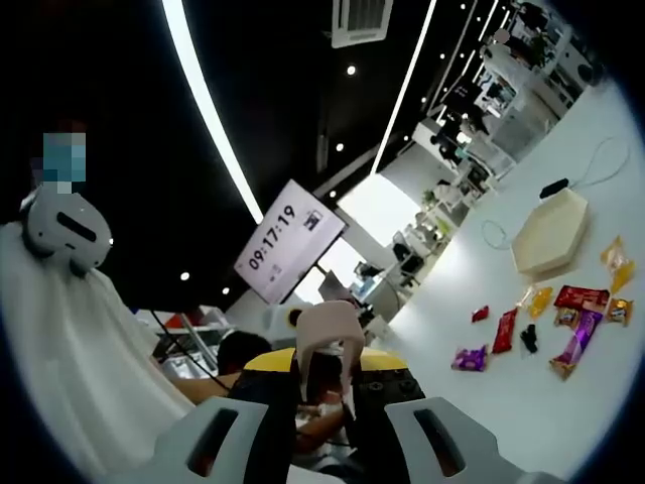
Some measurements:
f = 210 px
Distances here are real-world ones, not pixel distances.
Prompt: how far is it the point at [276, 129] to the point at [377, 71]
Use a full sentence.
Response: The segment joining the point at [276, 129] and the point at [377, 71] has a length of 221.9 cm.

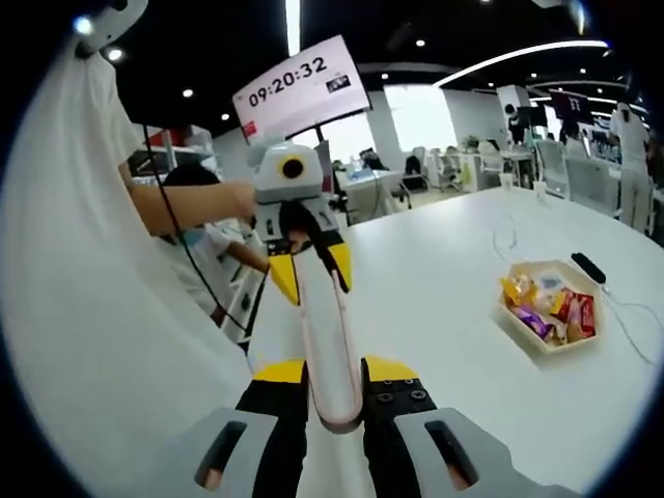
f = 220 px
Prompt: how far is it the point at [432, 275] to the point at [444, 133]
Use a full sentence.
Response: The segment joining the point at [432, 275] and the point at [444, 133] has a length of 554.7 cm.

